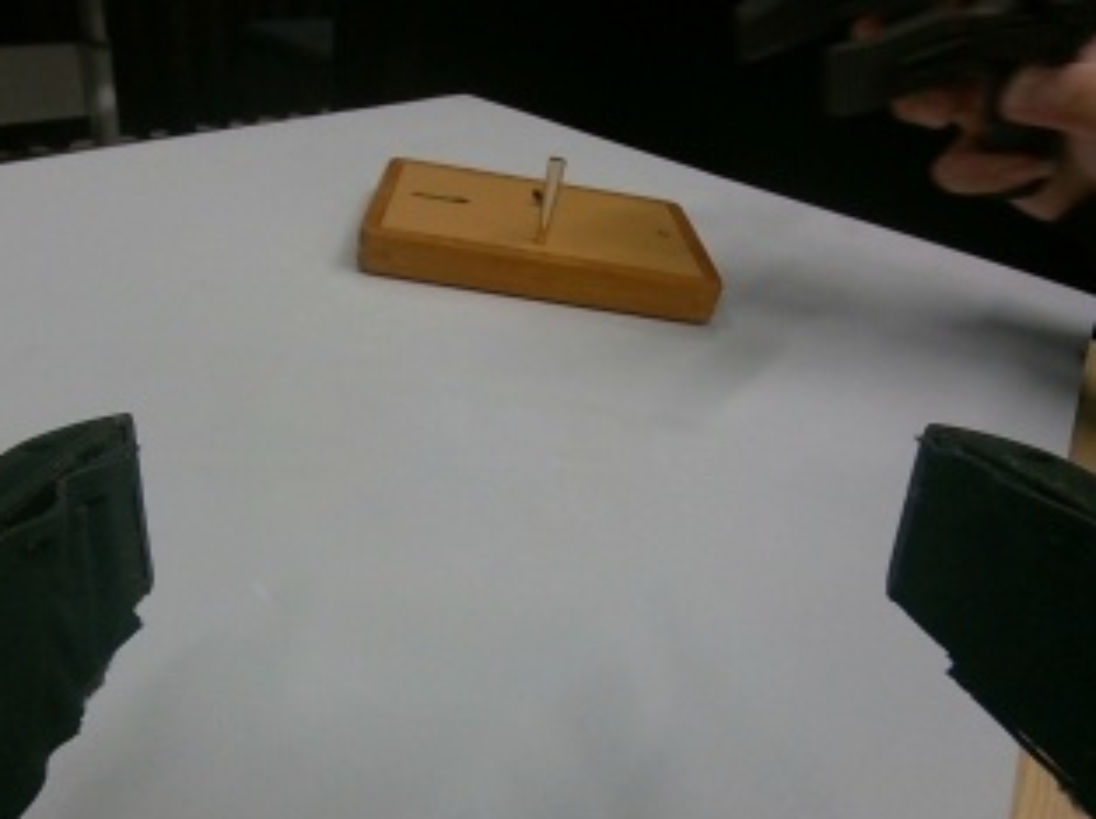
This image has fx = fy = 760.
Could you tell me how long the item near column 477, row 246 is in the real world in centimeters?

16.3 cm

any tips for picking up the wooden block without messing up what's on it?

grip its sides and keep it level

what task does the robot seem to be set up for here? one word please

manipulation

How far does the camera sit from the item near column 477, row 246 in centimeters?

34.2 cm

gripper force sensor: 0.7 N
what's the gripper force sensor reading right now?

0.7 N

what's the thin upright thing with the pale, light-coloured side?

it looks like a small peg or stick standing upright.

